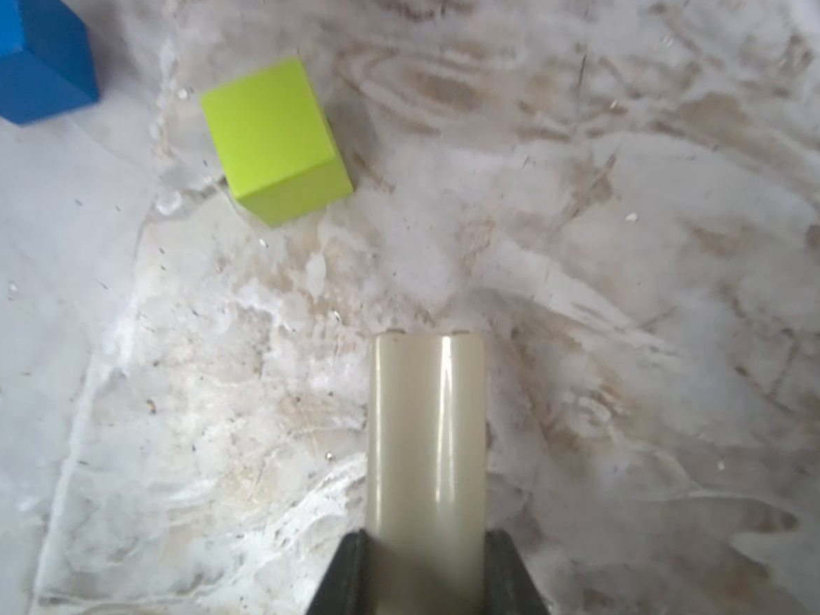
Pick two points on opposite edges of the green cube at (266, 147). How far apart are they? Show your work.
Actual size ~ 3.0 cm
Endpoints: (222, 166), (327, 123)
Size in pixels = sqrt((327 - 222)**2 + (166 - 123)**2) = 113 px
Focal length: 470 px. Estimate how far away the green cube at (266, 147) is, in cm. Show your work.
Distance = focal length * actual size / size in pixels = 470 * 3.0 / 113 = 12.5 cm
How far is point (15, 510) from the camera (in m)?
0.144
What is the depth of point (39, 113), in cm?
15.5
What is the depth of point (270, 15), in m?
0.163
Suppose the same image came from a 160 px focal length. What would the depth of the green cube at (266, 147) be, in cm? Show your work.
Distance = focal length * actual size / size in pixels = 160 * 3.0 / 113 = 4.2 cm
